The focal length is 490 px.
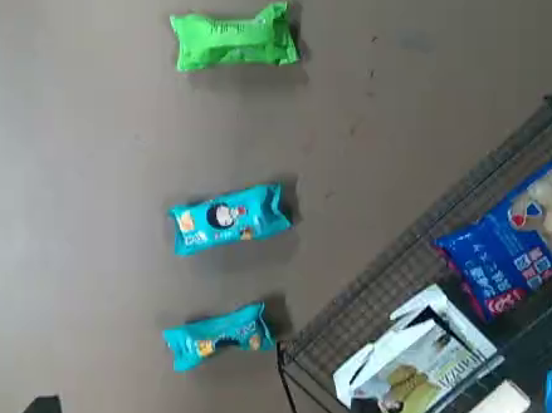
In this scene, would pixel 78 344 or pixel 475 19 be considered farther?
pixel 78 344

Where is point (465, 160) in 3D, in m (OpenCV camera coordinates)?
(0.201, -0.049, 0.539)

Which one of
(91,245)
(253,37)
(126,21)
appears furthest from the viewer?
(91,245)

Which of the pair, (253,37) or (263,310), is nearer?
(253,37)

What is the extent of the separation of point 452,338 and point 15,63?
550mm

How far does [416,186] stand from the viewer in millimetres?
543

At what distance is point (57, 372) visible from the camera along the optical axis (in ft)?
1.880

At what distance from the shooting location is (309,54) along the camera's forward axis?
524 mm

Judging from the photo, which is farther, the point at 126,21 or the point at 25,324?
the point at 25,324

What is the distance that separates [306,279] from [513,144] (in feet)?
0.860

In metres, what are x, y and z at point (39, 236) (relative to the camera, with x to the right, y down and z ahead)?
(-0.278, 0.035, 0.550)

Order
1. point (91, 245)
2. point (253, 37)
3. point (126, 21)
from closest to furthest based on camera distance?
point (253, 37) → point (126, 21) → point (91, 245)

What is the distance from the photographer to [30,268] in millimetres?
555

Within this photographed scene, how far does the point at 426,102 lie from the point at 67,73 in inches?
15.32

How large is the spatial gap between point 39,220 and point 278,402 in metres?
0.357

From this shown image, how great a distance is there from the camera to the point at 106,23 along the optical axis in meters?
0.518

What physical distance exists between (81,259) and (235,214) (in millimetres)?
198

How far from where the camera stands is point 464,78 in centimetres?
52.8

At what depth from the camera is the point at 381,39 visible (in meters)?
0.522

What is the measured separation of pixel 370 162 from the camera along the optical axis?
0.540 meters

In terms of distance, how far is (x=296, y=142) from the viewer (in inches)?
21.13

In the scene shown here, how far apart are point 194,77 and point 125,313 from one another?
0.284 metres

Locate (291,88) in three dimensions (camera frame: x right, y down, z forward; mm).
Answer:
(15, -125, 529)
